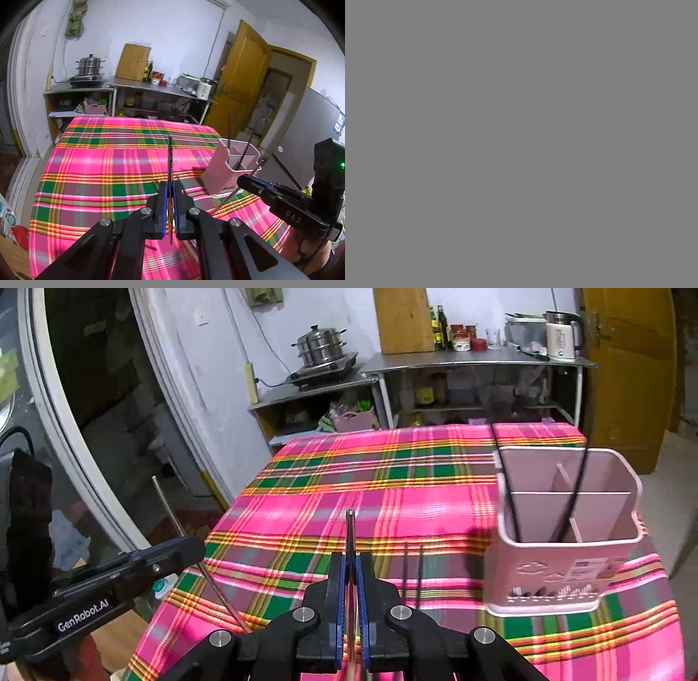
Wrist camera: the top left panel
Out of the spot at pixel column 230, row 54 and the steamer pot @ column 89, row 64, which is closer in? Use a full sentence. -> Of the spot at pixel column 230, row 54 and the steamer pot @ column 89, row 64, the camera is closer to the steamer pot @ column 89, row 64.
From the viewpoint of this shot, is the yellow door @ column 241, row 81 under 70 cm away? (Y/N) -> N.
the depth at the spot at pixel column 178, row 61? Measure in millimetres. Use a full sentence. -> Along the camera's viewing axis, the spot at pixel column 178, row 61 is 1404 mm out.
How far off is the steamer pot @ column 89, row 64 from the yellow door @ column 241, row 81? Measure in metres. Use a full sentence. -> The vector from the yellow door @ column 241, row 81 to the steamer pot @ column 89, row 64 has a length of 1.809 m.
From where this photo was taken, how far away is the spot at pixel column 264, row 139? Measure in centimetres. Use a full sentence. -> The distance from the camera to the spot at pixel column 264, row 139 is 262.1 cm.
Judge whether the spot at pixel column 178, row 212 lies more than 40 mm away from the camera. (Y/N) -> Y.
